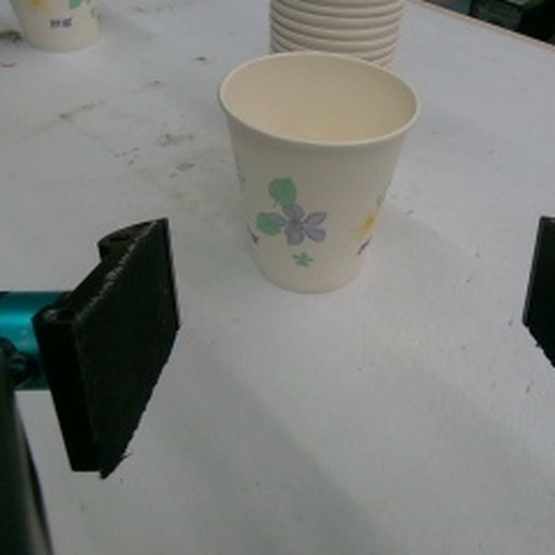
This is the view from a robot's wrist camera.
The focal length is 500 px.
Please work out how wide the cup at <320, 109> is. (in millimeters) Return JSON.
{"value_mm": 59}
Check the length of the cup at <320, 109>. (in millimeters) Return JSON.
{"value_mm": 92}
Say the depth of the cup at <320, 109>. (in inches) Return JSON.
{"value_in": 8.5}
